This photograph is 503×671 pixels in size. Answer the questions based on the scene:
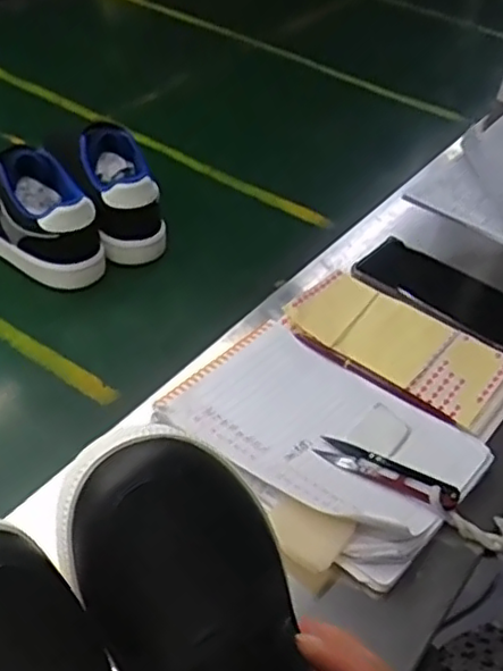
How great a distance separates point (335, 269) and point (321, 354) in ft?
0.444

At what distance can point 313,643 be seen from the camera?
28.0 cm

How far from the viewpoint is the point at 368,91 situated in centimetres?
101.7

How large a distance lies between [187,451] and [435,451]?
0.306m

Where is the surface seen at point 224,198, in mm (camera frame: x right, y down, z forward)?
(-31, -151, 826)

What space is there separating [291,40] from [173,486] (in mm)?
1153

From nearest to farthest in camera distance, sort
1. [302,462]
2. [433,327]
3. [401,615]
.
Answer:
[401,615] < [302,462] < [433,327]

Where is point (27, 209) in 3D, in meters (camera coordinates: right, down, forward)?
(-0.212, -0.118, 0.690)

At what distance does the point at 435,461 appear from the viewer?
516 mm

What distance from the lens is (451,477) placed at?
49.8 cm

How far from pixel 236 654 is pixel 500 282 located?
1.833ft

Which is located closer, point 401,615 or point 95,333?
point 401,615

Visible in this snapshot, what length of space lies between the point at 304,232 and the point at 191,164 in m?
0.170

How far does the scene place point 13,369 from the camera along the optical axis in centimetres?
59.5

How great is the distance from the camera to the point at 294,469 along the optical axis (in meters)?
0.497

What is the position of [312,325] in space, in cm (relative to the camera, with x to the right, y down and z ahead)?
(5.1, -0.7, 60.7)

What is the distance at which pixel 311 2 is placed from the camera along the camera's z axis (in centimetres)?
122.6

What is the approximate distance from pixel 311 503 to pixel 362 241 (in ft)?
1.126

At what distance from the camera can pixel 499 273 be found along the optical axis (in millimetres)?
733

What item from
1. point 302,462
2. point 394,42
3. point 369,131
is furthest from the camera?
point 394,42

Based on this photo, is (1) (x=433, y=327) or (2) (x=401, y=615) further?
(1) (x=433, y=327)

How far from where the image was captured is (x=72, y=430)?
568 mm

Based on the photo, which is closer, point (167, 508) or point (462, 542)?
point (167, 508)
